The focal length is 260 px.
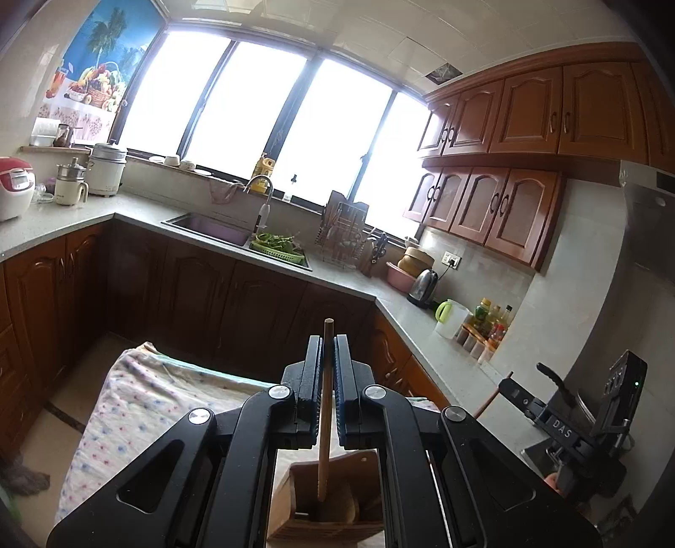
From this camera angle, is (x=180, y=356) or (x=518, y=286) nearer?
(x=518, y=286)

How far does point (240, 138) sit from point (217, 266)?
107.4 cm

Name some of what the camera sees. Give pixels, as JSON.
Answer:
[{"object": "wooden holder", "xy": [325, 506]}]

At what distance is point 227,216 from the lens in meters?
1.575

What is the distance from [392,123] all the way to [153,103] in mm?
1918

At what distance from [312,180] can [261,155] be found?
42.6 cm

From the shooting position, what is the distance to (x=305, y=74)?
1.514m

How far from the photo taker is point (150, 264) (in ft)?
3.536

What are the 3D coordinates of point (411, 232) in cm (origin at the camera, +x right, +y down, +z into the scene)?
(71.9, -36.6, 205.2)

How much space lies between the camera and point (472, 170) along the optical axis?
120.0cm

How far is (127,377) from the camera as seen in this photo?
0.356m

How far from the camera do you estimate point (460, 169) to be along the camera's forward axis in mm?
1309

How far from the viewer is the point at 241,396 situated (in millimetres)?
460

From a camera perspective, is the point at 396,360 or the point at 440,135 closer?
the point at 396,360

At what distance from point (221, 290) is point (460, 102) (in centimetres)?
178.6

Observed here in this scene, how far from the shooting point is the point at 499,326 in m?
1.014

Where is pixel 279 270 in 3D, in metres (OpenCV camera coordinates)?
(-0.211, -0.029, 1.199)

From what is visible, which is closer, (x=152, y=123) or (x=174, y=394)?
(x=174, y=394)
